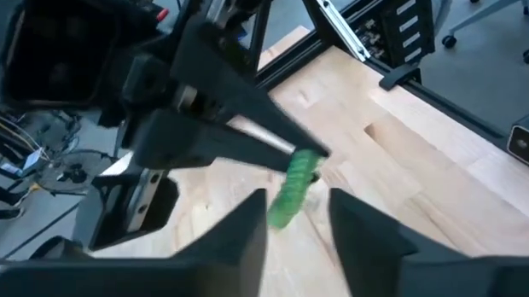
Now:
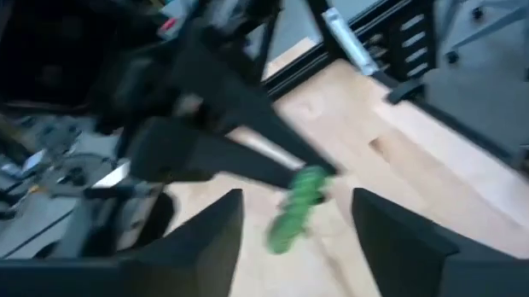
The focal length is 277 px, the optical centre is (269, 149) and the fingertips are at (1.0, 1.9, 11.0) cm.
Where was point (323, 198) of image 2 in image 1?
[315, 178]
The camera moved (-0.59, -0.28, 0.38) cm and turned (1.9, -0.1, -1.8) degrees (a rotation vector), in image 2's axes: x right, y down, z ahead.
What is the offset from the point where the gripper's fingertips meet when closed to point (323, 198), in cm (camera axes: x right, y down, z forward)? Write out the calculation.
Same point in image 1: (315, 178)
Lens distortion: small
Without the rotation = (315, 178) rotated by (-1.9, 0.1, 1.8) degrees = (315, 189)
Parallax in y = 189 - 198 = -9 px, too small to triangulate
Depth ~ 11.2 cm
Right of the camera = (x - centre x) * depth / focal length = (323 - 269) * 11.2 / 277 = 2.2 cm
Down from the camera = (y - centre y) * depth / focal length = (198 - 149) * 11.2 / 277 = 2.0 cm
From the fingertips = (right, down, depth) - fingertips = (2.2, 2.0, 11.2) - (1.0, 1.9, 11.0) = (1.2, 0.1, 0.2) cm
Between the fingers? yes
